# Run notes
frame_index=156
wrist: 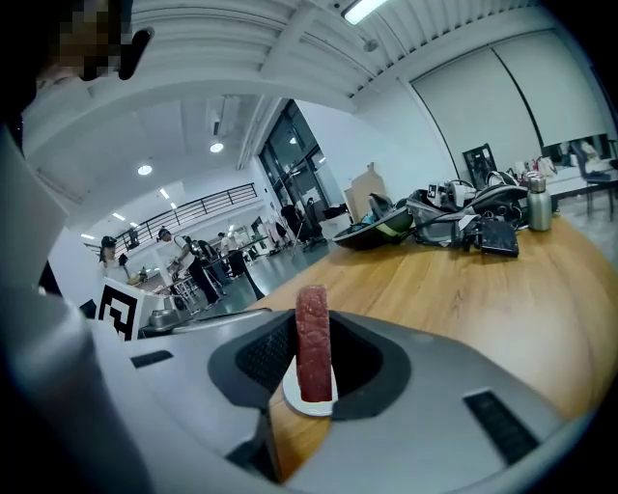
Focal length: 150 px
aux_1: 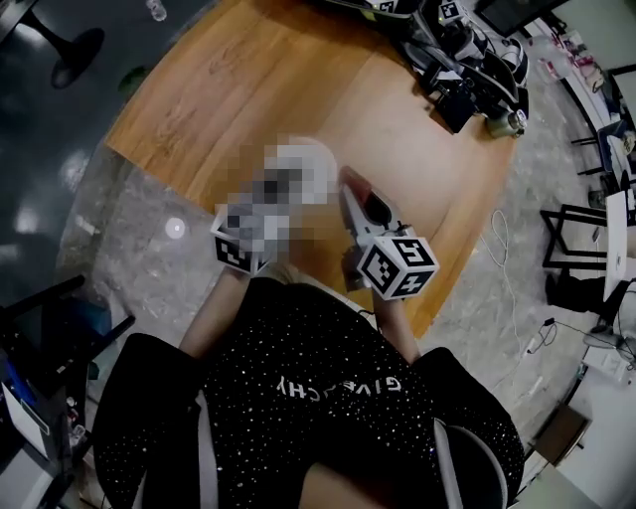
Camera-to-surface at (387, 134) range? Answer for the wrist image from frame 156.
7.1 ft.
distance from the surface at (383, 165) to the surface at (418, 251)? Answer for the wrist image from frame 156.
9.3 ft.
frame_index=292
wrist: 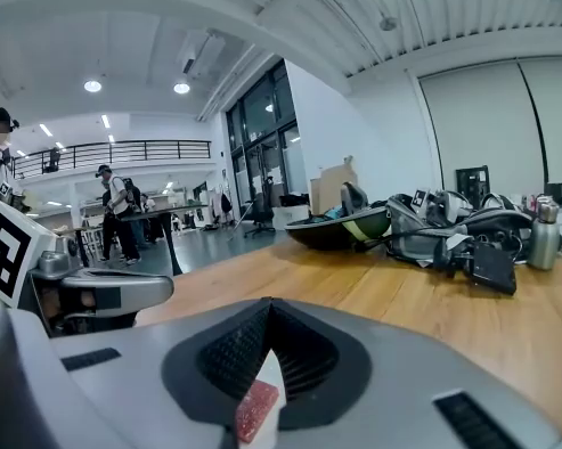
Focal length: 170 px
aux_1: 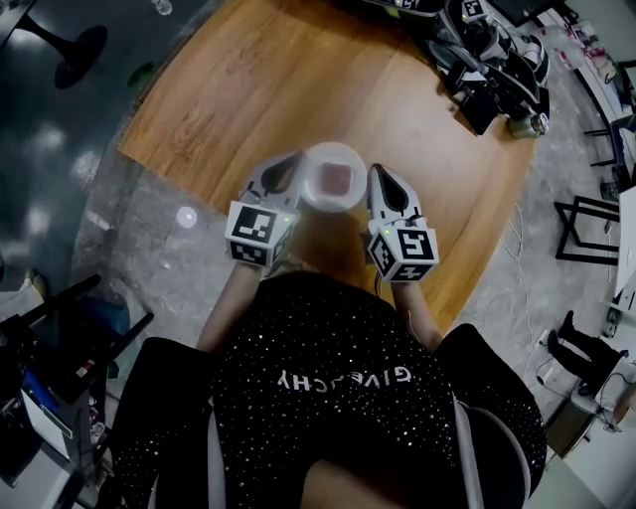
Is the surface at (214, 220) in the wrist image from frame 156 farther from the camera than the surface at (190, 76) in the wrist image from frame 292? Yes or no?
Yes.
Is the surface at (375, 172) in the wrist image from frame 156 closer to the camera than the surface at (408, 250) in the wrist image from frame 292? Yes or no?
No.
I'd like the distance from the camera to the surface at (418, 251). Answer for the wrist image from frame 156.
1.4 ft.
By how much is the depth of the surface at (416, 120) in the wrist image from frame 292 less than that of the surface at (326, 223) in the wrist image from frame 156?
5.3 ft.
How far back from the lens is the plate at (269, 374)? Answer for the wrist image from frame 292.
0.5 ft.
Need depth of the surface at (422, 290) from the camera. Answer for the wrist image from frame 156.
0.9 ft.
